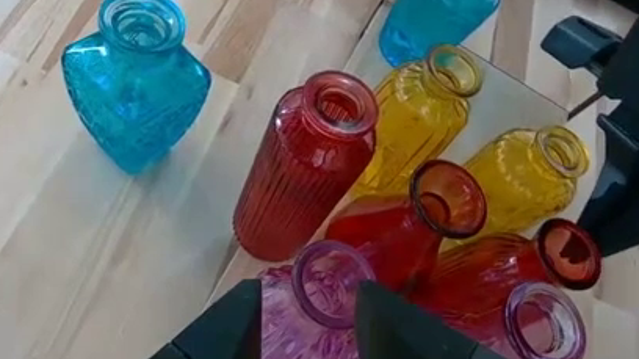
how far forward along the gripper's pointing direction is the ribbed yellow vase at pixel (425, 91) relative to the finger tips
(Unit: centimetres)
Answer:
20.1 centimetres or so.
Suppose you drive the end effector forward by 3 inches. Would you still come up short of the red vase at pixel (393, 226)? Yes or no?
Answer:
Yes.
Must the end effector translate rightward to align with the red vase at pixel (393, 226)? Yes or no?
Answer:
Yes.
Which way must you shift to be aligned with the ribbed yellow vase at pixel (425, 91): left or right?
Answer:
Right, I think.
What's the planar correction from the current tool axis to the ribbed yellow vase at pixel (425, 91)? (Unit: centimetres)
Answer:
Move the gripper 7.8 centimetres to the right and 2.3 centimetres up.
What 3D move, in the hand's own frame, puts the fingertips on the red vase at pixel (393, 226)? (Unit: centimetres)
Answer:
The hand-frame displacement from the fingertips to the red vase at pixel (393, 226) is 5.7 centimetres to the right, 4.4 centimetres down and 16.0 centimetres forward.
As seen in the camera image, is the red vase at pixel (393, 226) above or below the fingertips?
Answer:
In the camera image, the red vase at pixel (393, 226) is above the fingertips.
